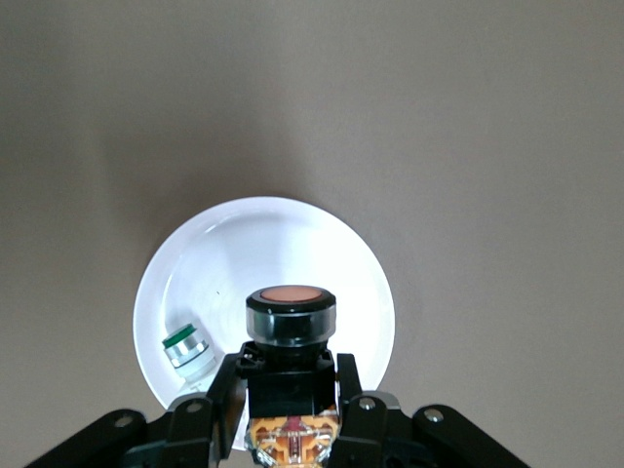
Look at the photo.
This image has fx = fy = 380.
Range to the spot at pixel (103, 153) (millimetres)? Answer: It's 270 mm away.
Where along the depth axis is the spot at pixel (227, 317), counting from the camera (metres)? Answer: I'd estimate 0.279 m.
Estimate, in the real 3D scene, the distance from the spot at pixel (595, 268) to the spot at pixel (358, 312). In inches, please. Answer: My estimate is 7.6 in.
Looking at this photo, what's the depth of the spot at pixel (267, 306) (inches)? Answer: Estimated at 5.4 in.
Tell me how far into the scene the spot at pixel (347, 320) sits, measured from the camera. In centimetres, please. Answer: About 28.1 cm.
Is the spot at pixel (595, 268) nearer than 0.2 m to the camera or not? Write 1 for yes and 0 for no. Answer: 0
